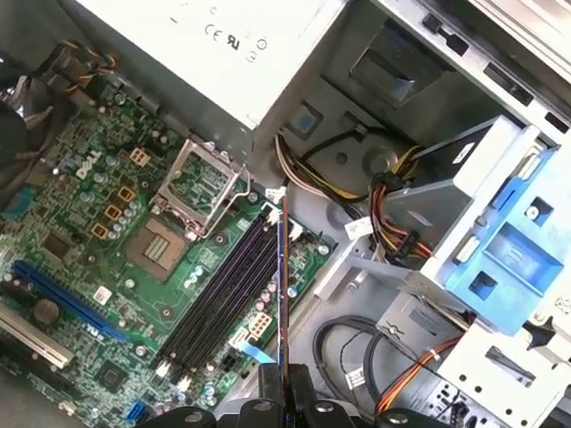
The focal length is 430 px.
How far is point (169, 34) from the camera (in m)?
0.200
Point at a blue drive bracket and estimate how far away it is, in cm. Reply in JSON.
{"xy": [513, 232], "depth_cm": 20.3}
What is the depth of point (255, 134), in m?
0.216
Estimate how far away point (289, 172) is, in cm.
34.2
